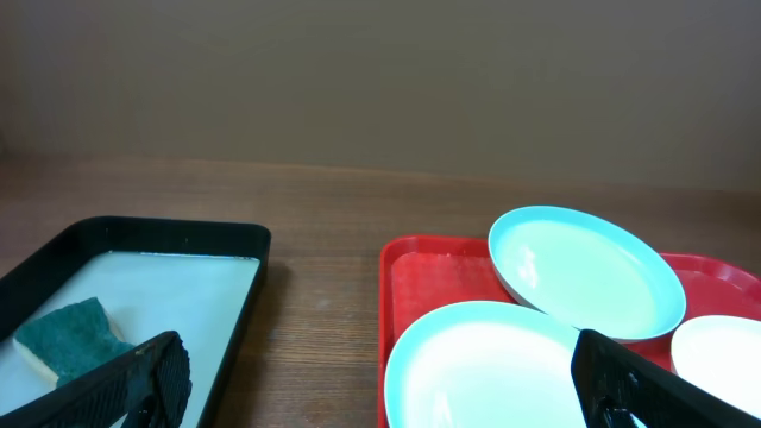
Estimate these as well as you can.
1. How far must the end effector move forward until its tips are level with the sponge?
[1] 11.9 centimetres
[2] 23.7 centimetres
1
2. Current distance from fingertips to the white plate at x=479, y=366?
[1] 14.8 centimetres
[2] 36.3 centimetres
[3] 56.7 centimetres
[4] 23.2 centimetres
4
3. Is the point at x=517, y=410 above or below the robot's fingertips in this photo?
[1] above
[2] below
2
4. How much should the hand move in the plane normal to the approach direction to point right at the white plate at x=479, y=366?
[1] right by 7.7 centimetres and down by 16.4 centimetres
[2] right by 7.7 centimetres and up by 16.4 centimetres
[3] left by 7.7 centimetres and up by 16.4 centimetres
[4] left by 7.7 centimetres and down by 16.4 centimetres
1
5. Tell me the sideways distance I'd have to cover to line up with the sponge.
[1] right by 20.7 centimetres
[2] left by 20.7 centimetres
2
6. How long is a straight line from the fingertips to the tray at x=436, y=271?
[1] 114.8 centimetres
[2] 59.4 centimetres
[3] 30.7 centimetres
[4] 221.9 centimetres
3
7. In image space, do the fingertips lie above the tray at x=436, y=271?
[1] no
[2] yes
1
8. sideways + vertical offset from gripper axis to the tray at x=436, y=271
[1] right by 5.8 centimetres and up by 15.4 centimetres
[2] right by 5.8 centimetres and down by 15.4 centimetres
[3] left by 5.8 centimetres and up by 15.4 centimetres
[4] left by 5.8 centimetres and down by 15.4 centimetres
2
